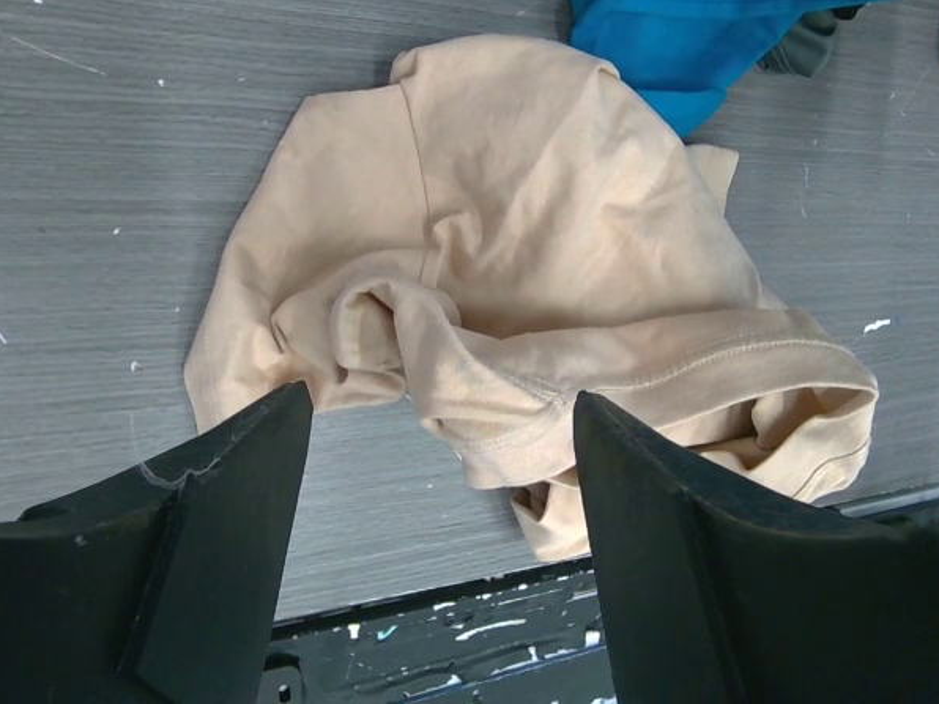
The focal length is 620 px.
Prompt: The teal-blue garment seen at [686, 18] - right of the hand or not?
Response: yes

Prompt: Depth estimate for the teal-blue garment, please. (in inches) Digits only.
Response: 13.0

